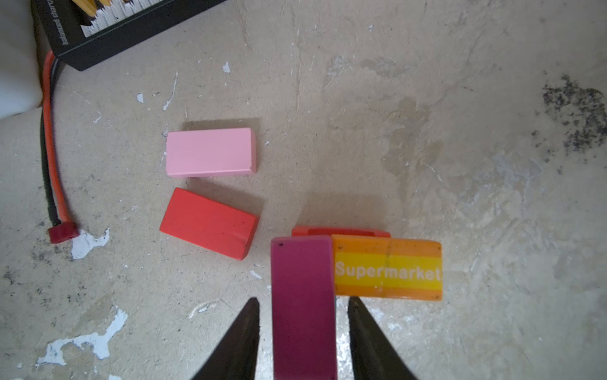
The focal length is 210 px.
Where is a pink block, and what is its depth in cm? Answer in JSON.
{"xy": [210, 153], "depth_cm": 15.0}
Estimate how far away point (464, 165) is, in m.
0.161
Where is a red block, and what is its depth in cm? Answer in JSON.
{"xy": [209, 223], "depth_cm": 14.6}
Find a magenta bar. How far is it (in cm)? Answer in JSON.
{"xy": [300, 262], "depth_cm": 9.8}
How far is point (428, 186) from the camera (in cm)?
16.0
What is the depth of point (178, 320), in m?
0.154
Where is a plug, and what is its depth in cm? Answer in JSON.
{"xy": [62, 230], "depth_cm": 15.3}
